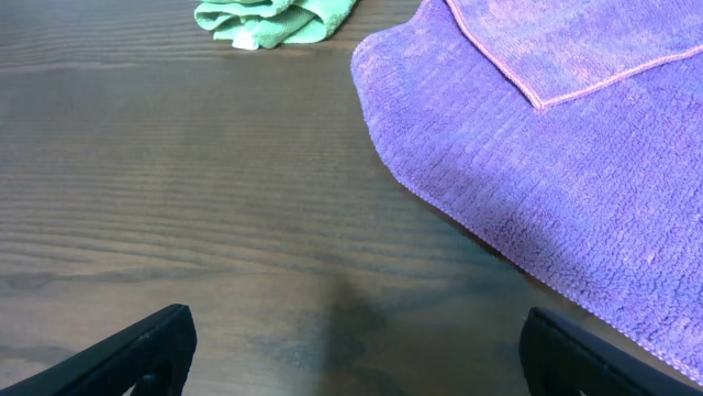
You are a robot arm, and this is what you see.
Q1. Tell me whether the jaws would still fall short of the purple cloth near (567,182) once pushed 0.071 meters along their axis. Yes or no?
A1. Yes

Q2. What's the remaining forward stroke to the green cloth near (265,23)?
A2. Roughly 0.245 meters

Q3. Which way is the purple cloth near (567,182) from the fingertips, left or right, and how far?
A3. 0.120 meters to the right

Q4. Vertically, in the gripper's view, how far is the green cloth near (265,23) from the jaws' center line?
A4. 0.073 meters up

